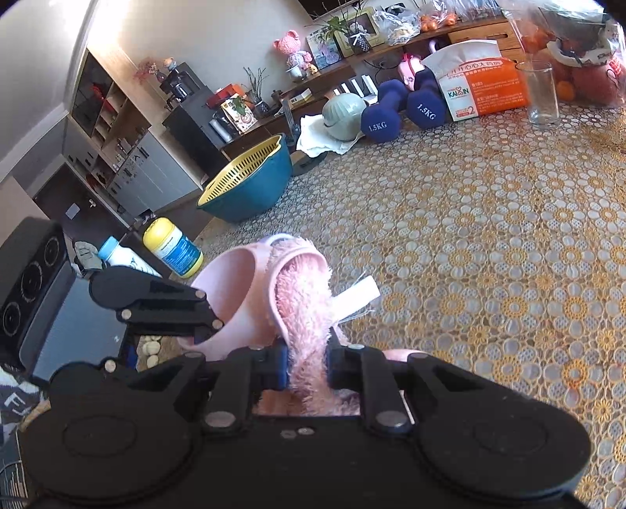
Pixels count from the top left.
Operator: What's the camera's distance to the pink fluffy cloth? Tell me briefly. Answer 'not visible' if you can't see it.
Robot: The pink fluffy cloth lies at roughly 0.13 m from the camera.
